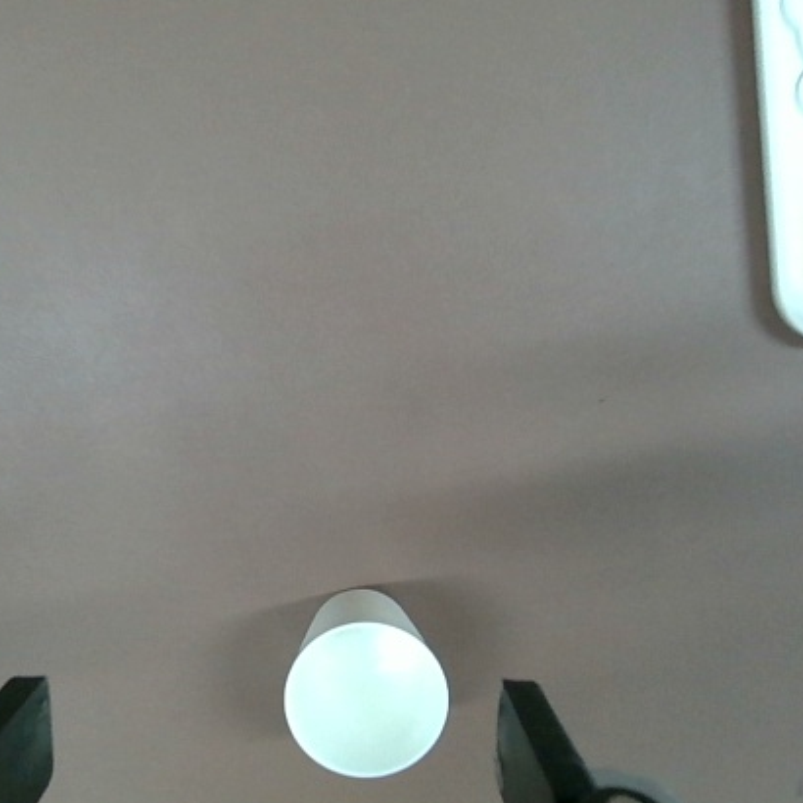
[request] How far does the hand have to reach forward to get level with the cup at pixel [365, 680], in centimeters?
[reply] 17.8 cm
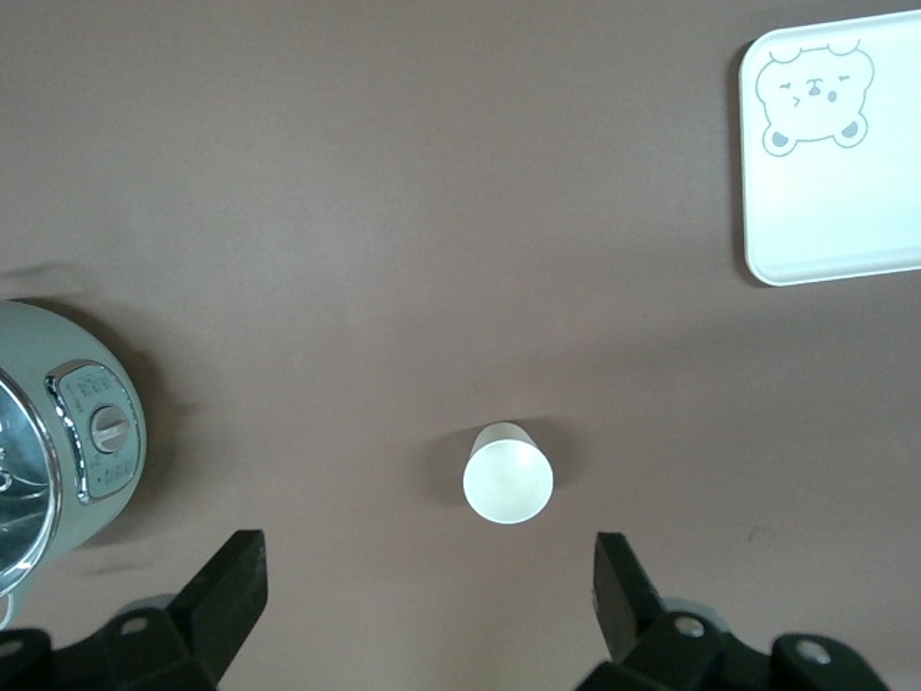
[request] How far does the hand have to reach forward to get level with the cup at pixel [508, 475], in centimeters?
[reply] 30.1 cm
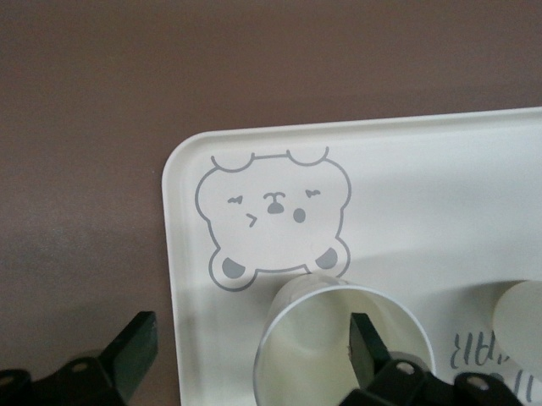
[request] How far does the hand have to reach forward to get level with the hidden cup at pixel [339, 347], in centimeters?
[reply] 5.0 cm
